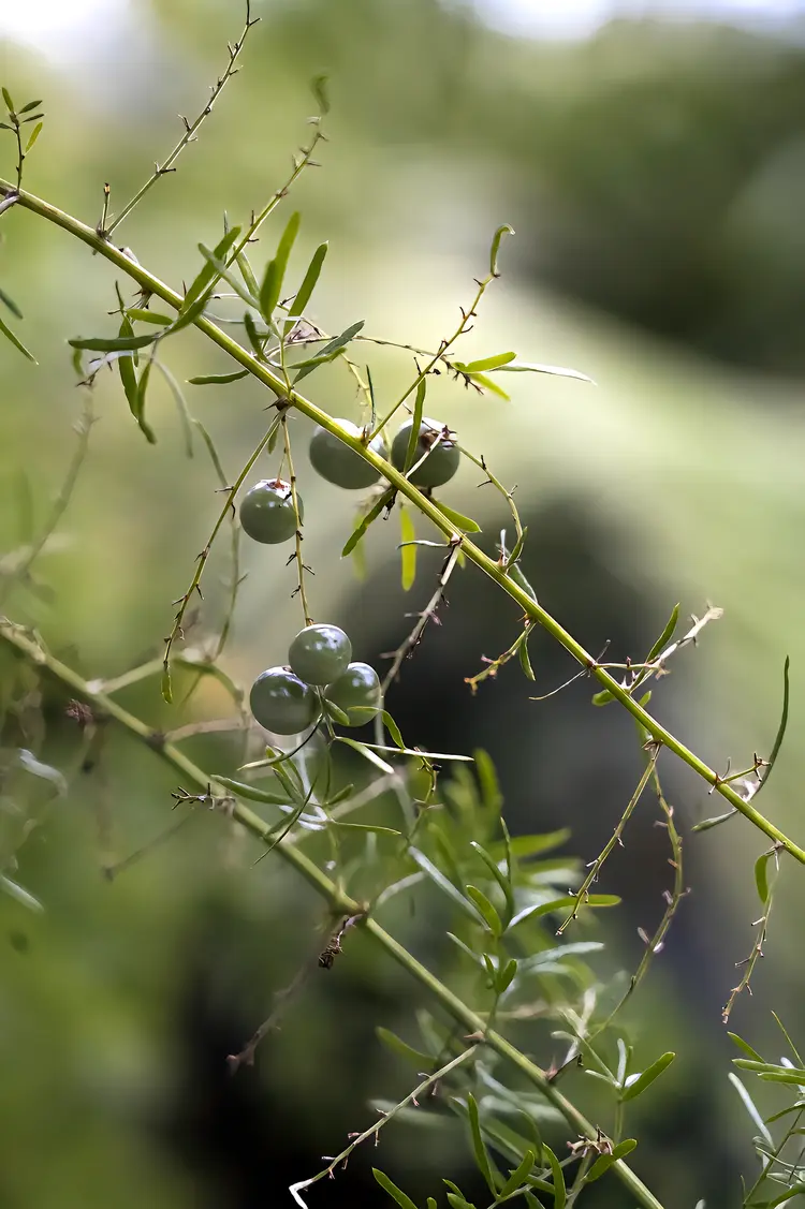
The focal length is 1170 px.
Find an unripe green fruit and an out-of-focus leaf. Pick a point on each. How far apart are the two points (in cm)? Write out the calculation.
Unripe green fruit: at (344, 458), depth ≈ 13.0 cm
Out-of-focus leaf: at (278, 268), depth ≈ 10.5 cm
Gap in the image plane ≈ 1.5 cm
Depth gap = 13.0 - 10.5 = 2.5 cm
Distance = √(gap in the image plane² + depth gap²) = √(1.5² + 2.5²) = 2.9 cm
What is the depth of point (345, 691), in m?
0.129
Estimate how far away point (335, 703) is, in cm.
13.1
